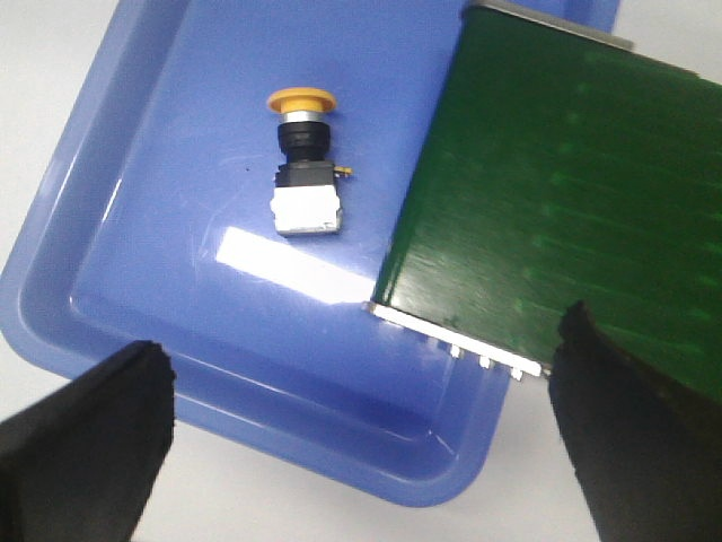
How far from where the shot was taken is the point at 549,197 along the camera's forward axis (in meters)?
0.251

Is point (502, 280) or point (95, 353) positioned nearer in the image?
point (502, 280)

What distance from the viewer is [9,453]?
6.6 cm

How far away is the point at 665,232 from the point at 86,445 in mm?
246

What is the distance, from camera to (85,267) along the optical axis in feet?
1.022

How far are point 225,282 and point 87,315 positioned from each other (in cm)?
7.7

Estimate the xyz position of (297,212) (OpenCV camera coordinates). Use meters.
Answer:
(-0.034, -0.017, 0.288)

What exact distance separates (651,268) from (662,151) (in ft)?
0.176

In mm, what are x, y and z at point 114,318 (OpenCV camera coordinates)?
(-137, 40, 308)

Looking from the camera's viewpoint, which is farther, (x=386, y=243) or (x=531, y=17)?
(x=386, y=243)

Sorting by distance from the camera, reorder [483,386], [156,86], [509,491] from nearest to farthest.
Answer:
[483,386] < [509,491] < [156,86]

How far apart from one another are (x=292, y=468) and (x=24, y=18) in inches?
12.00

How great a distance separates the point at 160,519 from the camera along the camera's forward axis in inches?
11.62

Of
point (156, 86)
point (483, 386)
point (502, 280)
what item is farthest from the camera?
point (156, 86)

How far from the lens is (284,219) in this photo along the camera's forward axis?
288 millimetres

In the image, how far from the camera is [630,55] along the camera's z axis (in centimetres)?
26.0

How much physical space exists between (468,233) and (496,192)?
2.3 centimetres

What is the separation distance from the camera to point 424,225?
24.9 centimetres

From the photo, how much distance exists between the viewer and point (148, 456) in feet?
0.319

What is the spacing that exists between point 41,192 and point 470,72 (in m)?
0.225

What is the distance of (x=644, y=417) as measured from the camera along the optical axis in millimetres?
84

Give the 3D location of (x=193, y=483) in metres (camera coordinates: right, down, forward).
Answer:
(-0.090, 0.127, 0.297)
